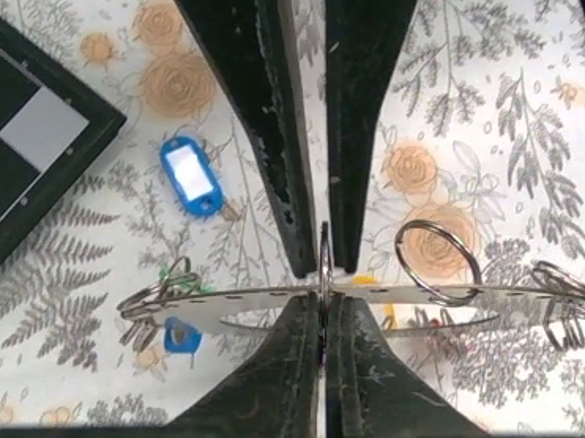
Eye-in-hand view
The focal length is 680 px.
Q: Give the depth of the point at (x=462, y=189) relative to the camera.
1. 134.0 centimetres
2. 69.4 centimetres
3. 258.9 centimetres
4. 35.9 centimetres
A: 4
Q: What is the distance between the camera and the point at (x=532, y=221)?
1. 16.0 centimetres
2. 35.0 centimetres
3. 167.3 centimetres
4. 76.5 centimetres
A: 2
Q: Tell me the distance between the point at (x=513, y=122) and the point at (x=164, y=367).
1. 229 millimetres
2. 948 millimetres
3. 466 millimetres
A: 1
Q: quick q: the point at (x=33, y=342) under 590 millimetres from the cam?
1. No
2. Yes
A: 2
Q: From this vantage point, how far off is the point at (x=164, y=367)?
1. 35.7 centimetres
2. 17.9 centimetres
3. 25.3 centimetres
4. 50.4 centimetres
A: 1
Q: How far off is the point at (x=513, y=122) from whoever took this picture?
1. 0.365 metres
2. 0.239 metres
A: 1
